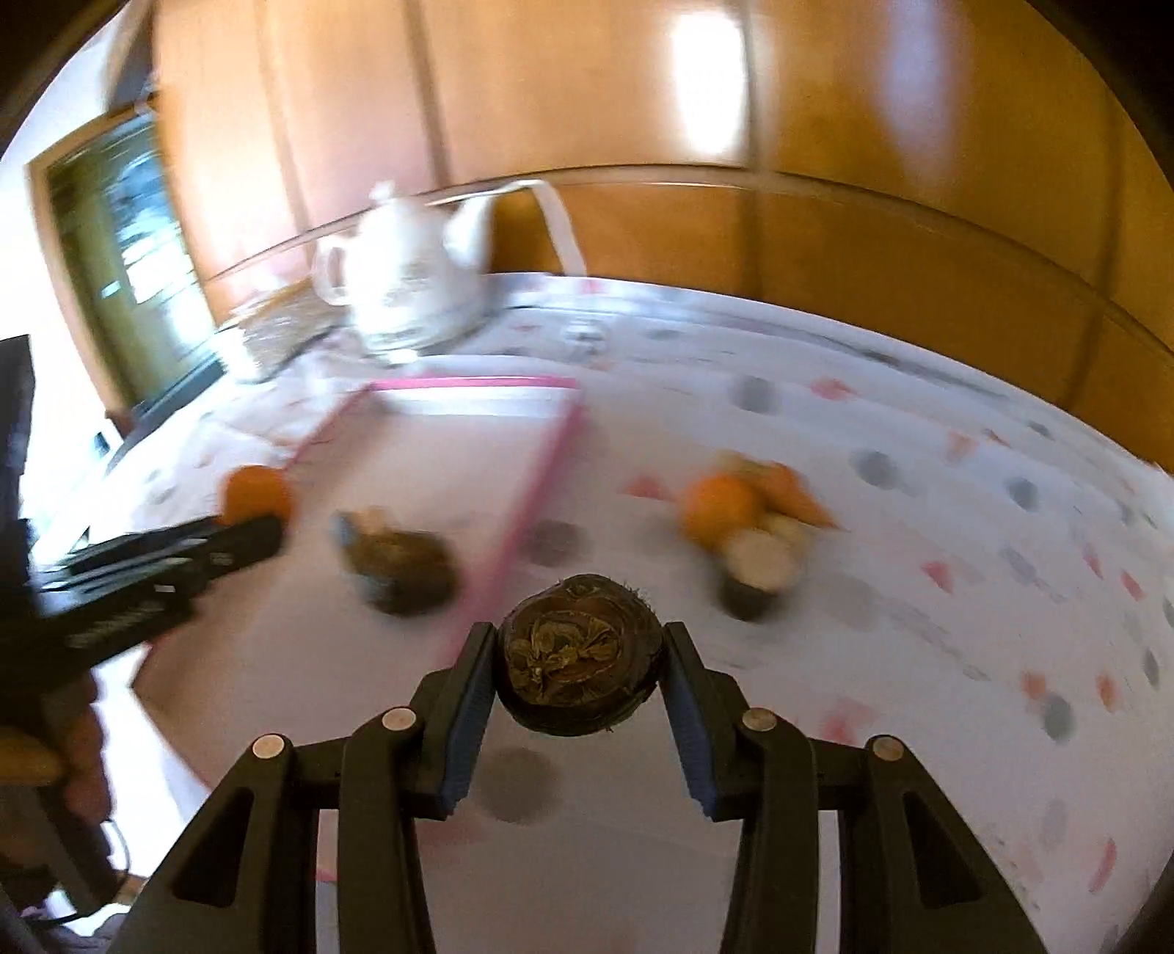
The width of the dark brown round fruit is 42mm.
The carrot is at a depth of 202mm.
In the real scene, the carrot at pixel (800, 496) and the dark brown round fruit at pixel (580, 665) are separated by 158mm, point to point.
